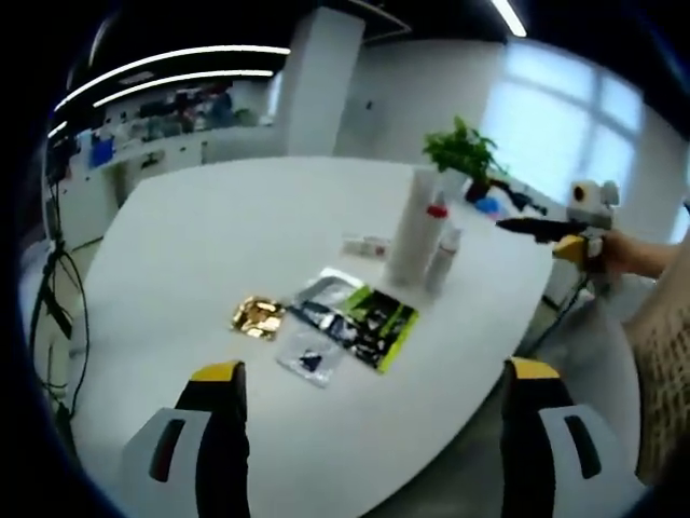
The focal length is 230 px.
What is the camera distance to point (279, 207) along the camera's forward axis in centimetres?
51.7

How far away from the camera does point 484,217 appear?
859mm

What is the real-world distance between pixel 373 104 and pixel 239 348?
10.966 ft

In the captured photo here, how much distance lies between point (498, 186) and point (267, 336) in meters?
1.223

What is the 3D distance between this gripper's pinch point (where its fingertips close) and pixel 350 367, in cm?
12.9

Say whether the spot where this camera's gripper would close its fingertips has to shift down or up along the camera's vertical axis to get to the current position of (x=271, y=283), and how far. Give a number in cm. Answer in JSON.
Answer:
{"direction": "up", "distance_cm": 2.5}

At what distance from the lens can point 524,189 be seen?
1.716 m

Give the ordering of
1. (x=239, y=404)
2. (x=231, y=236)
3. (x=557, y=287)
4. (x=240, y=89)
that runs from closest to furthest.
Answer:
(x=239, y=404) → (x=231, y=236) → (x=557, y=287) → (x=240, y=89)

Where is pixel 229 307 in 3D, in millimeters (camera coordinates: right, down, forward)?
(-181, 54, 259)

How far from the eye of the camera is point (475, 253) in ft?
1.794

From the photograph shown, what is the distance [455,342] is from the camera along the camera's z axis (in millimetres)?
294

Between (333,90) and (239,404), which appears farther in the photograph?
(333,90)

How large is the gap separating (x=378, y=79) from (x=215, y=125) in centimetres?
262.2

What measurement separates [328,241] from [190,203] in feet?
1.354

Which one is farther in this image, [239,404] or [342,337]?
[342,337]

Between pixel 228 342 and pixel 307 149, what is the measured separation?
2900 millimetres

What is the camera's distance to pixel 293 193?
0.611 m

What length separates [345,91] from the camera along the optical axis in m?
2.290

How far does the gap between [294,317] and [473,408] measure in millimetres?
248

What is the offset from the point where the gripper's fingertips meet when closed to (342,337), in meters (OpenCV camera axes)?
(-0.027, 0.035, 0.140)

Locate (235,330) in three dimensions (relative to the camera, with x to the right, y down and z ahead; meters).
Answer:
(-0.157, 0.078, 0.234)

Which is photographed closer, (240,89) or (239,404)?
(239,404)

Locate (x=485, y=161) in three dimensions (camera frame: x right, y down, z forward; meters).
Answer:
(0.552, -0.484, 0.881)

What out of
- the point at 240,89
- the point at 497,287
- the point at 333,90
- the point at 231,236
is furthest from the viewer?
the point at 240,89

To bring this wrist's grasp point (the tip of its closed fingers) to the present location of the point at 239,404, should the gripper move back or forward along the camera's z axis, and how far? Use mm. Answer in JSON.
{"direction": "back", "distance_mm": 54}

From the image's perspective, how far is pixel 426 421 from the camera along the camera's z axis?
0.195 metres

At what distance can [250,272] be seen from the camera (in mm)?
321
